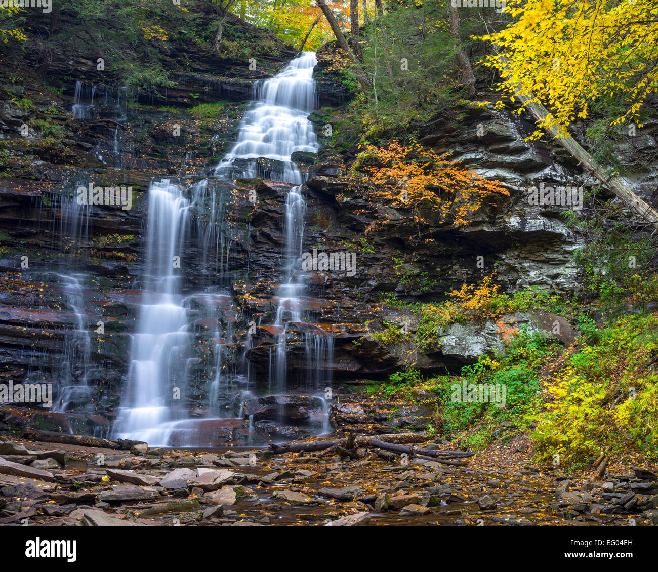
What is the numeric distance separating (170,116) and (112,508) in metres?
22.1

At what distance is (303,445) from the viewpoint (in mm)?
9867

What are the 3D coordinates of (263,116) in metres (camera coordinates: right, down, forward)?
(-3.37, -8.70, 22.89)

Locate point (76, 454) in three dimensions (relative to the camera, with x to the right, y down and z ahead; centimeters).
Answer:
(-482, 321, 850)

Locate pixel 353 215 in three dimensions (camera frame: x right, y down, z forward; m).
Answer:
(0.89, -2.56, 16.17)

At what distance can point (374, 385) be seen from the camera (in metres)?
12.8

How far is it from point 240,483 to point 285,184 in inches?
511

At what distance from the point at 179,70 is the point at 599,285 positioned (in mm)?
24122

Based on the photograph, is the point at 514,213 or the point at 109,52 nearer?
the point at 514,213

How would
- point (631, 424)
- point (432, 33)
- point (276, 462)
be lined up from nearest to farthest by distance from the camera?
point (631, 424)
point (276, 462)
point (432, 33)

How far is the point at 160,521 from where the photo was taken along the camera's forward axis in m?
4.61

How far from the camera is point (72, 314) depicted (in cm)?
1285

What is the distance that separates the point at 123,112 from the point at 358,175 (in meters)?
13.5

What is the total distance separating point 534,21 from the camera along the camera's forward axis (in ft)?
23.7

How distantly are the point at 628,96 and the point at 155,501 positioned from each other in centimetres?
985

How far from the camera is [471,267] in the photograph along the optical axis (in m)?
15.2

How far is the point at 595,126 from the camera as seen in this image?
8508mm

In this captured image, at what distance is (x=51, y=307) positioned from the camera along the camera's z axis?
42.2ft

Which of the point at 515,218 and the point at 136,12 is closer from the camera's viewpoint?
the point at 515,218

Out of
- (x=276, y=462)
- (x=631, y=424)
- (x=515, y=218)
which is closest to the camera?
(x=631, y=424)

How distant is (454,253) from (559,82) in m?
7.91

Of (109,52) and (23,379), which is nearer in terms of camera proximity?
(23,379)

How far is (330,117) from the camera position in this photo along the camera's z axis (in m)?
23.3
